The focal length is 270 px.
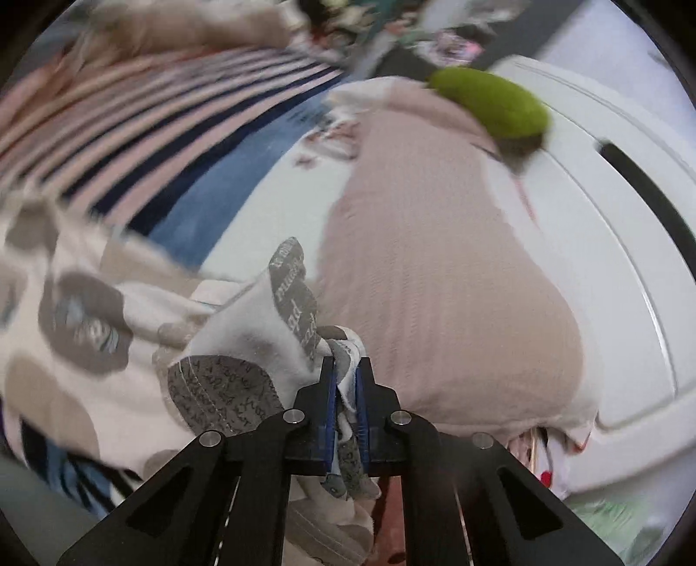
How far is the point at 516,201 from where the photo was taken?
18.80 inches

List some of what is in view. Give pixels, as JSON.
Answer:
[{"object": "pants", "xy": [261, 331]}]

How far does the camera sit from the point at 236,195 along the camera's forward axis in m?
0.273

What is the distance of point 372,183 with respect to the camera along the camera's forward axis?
31.6 centimetres

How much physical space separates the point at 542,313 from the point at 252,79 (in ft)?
2.589

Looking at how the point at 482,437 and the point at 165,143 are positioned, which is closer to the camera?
the point at 482,437

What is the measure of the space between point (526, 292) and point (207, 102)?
0.580 m

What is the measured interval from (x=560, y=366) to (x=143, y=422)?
13.51 inches

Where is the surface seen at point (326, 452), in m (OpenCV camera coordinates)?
(-0.004, 0.043, 0.065)

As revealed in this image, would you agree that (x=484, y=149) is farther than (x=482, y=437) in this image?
Yes

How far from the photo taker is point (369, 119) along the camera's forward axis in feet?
1.658

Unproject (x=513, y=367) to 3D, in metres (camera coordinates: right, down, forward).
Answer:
(0.139, 0.058, 0.181)

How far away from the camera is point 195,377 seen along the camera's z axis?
0.104 m

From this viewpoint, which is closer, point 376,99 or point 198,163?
point 198,163

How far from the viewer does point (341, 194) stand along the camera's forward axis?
1.137 ft

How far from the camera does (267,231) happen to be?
26.3cm

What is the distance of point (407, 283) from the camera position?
0.196m

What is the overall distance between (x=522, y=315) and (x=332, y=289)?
0.567ft
